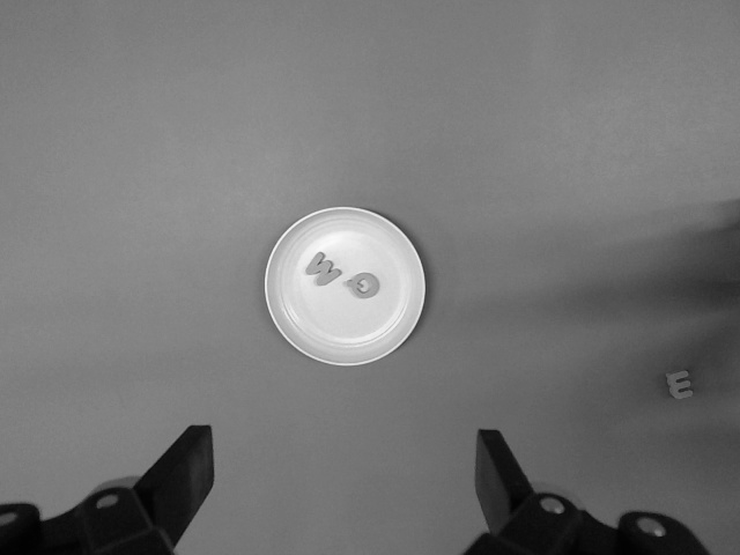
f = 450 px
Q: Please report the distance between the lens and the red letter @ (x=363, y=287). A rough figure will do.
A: 57 centimeters
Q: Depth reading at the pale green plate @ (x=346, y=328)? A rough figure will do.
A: 58 centimeters
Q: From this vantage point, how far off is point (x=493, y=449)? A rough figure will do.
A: 13 centimeters
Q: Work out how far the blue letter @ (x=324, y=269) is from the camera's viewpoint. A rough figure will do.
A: 57 centimeters
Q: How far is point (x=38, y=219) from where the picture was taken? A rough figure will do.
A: 59 centimeters
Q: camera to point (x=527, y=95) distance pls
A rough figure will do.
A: 53 centimeters
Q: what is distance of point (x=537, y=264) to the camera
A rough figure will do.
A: 57 centimeters
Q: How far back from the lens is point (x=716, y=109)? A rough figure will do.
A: 52 centimeters
